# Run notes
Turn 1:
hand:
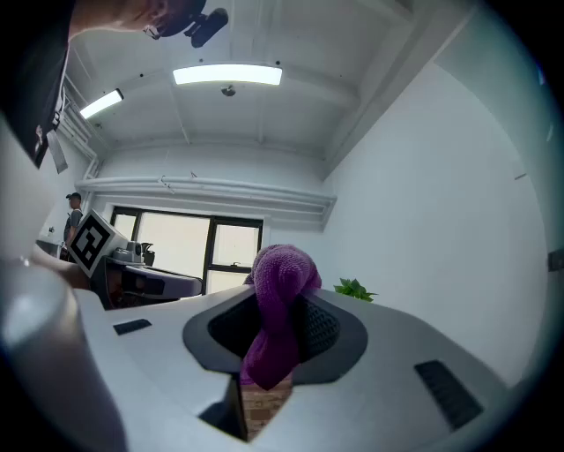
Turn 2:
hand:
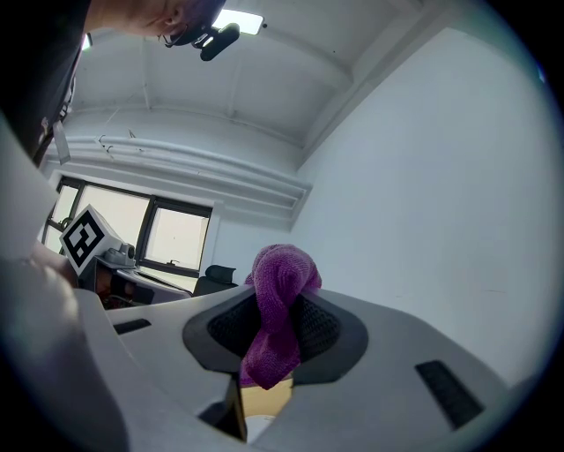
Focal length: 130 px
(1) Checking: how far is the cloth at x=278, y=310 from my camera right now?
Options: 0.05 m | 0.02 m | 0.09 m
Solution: 0.09 m
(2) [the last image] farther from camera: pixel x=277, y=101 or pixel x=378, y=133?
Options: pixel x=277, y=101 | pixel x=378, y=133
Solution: pixel x=277, y=101
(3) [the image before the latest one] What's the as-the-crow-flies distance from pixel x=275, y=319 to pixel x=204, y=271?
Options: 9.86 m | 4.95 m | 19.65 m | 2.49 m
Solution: 2.49 m
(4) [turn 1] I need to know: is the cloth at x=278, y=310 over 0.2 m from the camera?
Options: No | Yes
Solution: No
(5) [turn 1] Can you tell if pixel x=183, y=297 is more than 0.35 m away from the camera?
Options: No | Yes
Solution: No
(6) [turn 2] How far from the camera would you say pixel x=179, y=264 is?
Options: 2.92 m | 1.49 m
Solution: 1.49 m
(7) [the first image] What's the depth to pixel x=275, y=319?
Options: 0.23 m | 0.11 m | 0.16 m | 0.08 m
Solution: 0.08 m
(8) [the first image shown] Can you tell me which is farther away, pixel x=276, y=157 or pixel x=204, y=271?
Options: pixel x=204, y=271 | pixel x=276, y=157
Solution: pixel x=276, y=157
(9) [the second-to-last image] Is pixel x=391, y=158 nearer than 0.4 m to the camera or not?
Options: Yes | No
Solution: No
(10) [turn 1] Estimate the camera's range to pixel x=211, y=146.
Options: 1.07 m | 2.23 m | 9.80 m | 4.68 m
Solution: 2.23 m
